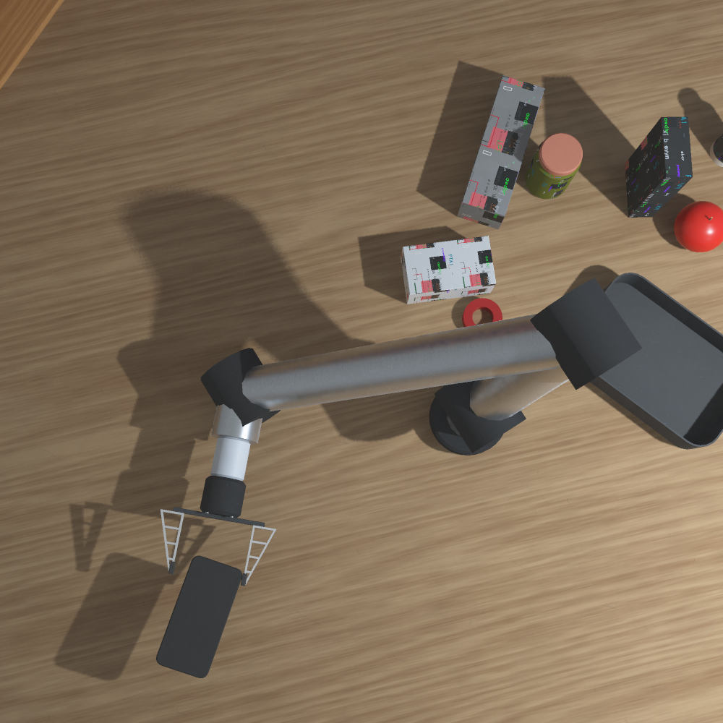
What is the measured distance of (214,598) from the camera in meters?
1.319

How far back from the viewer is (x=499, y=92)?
1.469 metres

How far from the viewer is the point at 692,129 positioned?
60.53 inches

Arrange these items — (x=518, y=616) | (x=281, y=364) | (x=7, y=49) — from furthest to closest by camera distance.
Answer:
(x=7, y=49) > (x=518, y=616) > (x=281, y=364)

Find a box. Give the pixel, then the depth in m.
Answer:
[447, 270], 1.430 m

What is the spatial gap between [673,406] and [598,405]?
0.113m

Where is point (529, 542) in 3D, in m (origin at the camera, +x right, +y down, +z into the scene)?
(0.249, 0.268, 1.436)

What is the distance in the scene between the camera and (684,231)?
1456 millimetres

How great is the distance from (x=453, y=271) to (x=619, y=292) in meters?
0.271

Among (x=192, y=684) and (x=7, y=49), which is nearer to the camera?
(x=192, y=684)

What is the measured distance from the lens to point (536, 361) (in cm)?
110.5

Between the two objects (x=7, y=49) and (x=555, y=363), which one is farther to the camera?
(x=7, y=49)

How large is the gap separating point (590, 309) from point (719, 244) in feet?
1.683

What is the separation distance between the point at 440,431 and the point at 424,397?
0.222 feet

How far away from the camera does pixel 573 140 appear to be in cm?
141.0

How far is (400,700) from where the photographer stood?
1399 millimetres

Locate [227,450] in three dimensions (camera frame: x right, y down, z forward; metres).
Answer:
(-0.186, 0.123, 1.346)

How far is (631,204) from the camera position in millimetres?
1495
